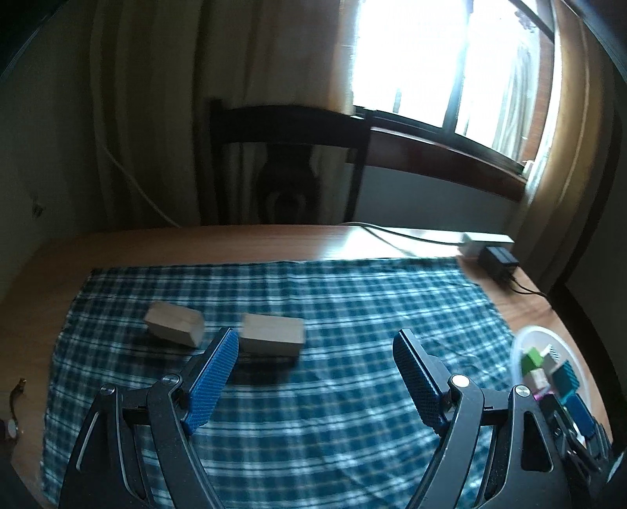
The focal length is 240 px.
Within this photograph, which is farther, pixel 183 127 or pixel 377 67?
pixel 377 67

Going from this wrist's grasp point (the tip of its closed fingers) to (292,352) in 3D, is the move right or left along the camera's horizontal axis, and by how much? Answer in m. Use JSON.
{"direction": "left", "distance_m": 0.021}

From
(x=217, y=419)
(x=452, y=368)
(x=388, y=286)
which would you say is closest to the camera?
(x=217, y=419)

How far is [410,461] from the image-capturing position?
0.15m

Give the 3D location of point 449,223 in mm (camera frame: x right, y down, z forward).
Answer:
(512, -159, 800)

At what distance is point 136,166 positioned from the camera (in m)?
0.46

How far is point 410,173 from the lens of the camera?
26.28 inches

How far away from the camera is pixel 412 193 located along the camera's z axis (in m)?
0.71

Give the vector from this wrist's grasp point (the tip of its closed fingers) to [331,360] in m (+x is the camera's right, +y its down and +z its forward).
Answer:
(0.019, 0.062, 0.103)

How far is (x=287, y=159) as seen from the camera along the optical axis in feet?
1.84

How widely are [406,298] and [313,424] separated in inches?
8.26

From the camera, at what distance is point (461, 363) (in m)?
0.24

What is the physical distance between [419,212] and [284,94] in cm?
56.5

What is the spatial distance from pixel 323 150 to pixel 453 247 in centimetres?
38.7

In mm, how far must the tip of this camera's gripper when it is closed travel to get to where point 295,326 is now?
102

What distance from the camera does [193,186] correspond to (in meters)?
0.52

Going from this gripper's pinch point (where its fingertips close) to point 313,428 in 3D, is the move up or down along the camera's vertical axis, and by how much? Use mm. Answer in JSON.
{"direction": "down", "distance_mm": 108}

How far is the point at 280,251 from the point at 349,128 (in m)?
0.38

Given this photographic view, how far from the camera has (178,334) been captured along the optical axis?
20.8cm

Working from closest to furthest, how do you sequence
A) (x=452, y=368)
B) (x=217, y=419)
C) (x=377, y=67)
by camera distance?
(x=217, y=419)
(x=452, y=368)
(x=377, y=67)

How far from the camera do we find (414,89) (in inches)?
23.95

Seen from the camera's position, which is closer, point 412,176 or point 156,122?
point 156,122

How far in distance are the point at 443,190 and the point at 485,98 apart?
0.49 metres

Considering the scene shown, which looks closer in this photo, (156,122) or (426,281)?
(426,281)

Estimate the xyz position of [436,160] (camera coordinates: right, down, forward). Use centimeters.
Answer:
(39.3, -33.7, 64.6)

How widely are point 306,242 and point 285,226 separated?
0.197 ft

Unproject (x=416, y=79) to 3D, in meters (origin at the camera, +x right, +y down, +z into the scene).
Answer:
(0.351, -0.634, 0.582)
